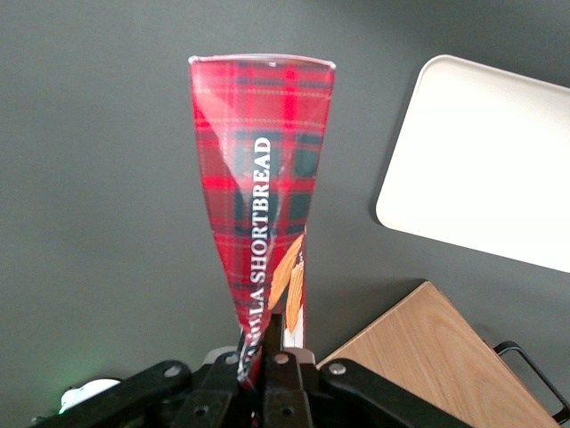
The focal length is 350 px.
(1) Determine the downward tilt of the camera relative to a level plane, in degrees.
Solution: around 74 degrees
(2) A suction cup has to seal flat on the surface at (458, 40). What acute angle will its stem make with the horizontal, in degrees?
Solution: around 90 degrees
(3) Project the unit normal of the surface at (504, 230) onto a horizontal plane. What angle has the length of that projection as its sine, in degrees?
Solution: around 0 degrees
